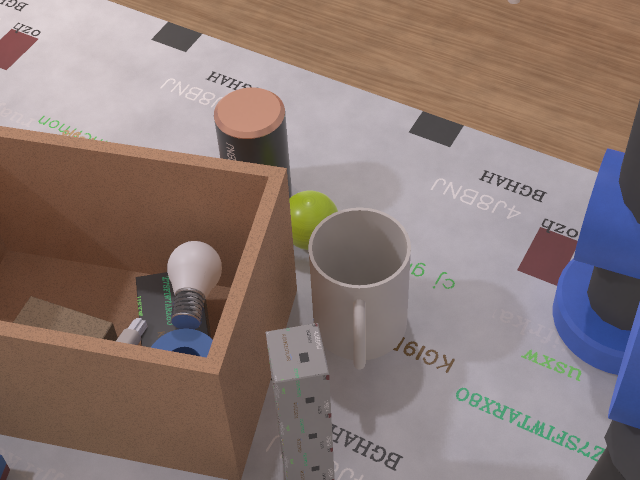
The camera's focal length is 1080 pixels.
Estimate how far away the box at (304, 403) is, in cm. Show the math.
Physical span ≈ 3.8 cm
Endpoints: (276, 407), (330, 400)
Span in pixels = √((330 − 276)² + (407 − 400)²) = 54 px
Depth = focal length × physical span ÷ span in pixels = 1080 × 3.8 ÷ 54 = 76.0 cm
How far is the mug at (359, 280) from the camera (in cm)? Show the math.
Physical span ≈ 13.8 cm
Endpoints: (359, 208), (359, 368)
Span in pixels = 368 − 208 = 160 px
Depth = focal length × physical span ÷ span in pixels = 1080 × 13.8 ÷ 160 = 93.2 cm
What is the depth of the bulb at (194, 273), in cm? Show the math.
Physical span ≈ 7.4 cm
Endpoints: (194, 241), (194, 328)
Span in pixels = 328 − 241 = 87 px
Depth = focal length × physical span ÷ span in pixels = 1080 × 7.4 ÷ 87 = 91.9 cm
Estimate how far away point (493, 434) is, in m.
0.911
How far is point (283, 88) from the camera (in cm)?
118.2
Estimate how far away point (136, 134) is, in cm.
114.5
